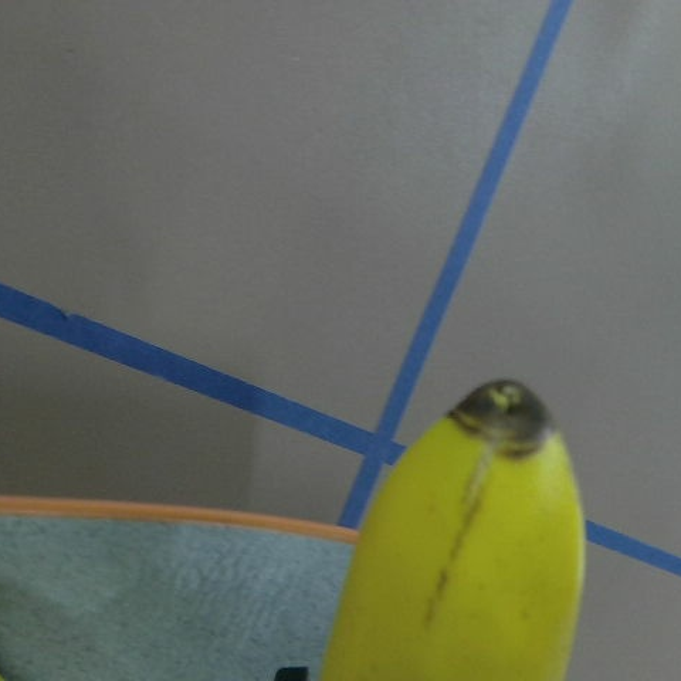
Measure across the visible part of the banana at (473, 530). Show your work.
Actual size ≈ 4.8 cm
Edges: (362, 530), (583, 530)
Apparent size = 583 − 362 = 221 px
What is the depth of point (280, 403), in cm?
26.0
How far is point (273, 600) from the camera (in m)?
0.21
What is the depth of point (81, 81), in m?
0.21
